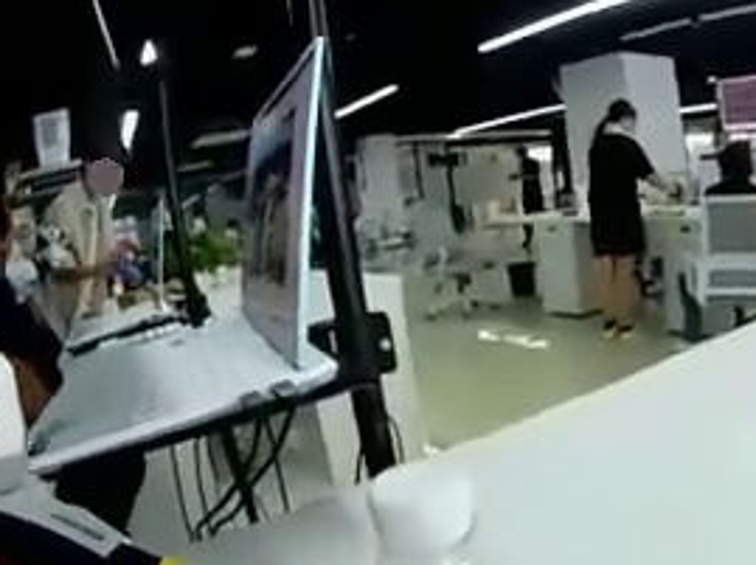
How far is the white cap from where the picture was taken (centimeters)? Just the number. 17.7
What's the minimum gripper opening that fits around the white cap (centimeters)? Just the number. 3.2
